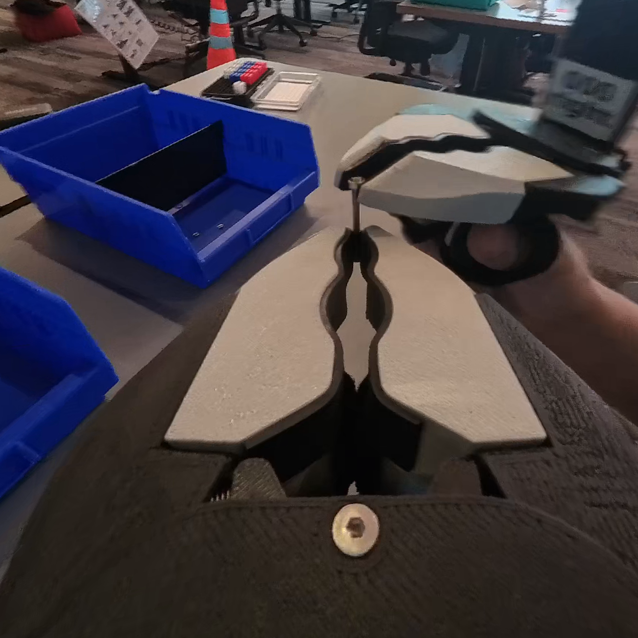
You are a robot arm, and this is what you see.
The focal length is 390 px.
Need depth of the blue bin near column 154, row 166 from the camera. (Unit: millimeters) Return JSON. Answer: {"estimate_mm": 449}
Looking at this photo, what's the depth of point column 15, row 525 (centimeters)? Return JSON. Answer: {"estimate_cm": 29.3}
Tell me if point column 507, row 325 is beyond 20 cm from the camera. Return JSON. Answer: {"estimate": false}
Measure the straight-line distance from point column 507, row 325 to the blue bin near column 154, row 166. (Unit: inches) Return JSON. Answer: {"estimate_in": 18.4}
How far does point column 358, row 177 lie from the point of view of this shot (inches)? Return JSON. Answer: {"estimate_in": 4.6}
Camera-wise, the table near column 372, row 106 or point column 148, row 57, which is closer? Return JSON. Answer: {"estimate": "table near column 372, row 106"}
